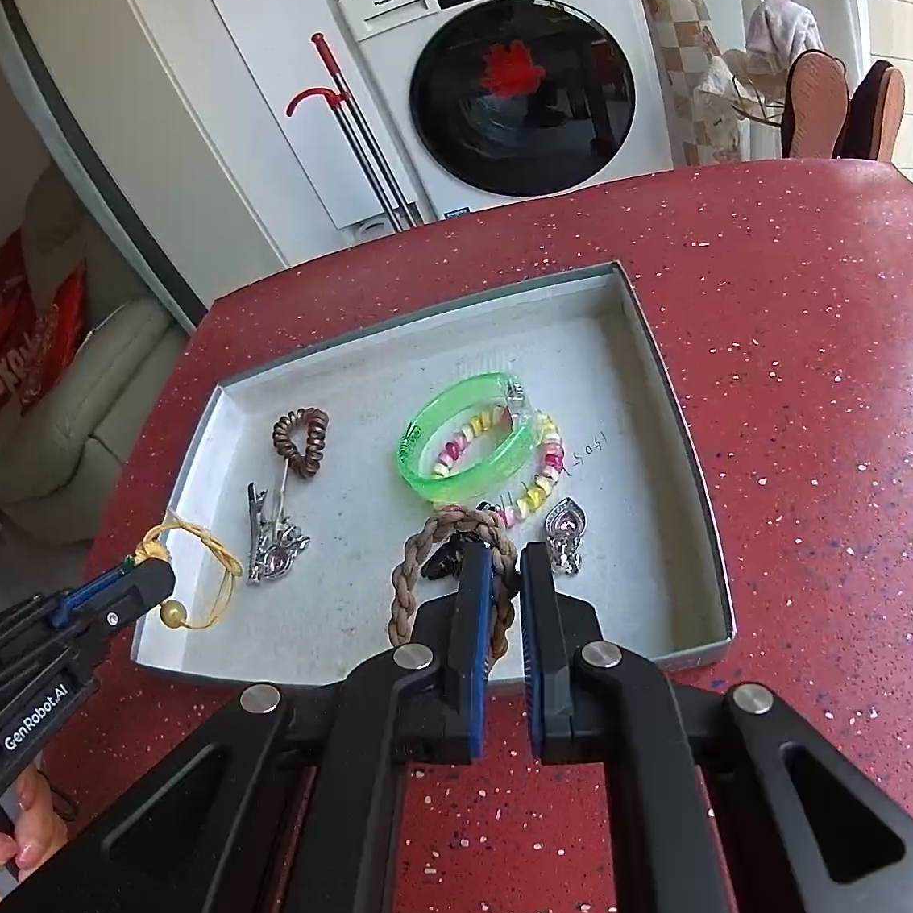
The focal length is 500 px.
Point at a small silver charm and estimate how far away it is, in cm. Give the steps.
Location: (565, 523)
Endpoints: (565, 498), (565, 572)
Span in pixels = 572 − 498 = 74 px
True span ≈ 3.2 cm
Distance from the camera = focal length × true span / span in pixels = 500 × 3.2 / 74 = 21.6 cm
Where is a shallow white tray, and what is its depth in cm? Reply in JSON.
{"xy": [570, 334], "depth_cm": 28.8}
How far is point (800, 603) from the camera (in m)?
0.163
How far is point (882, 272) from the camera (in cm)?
24.4
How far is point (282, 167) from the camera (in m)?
0.960
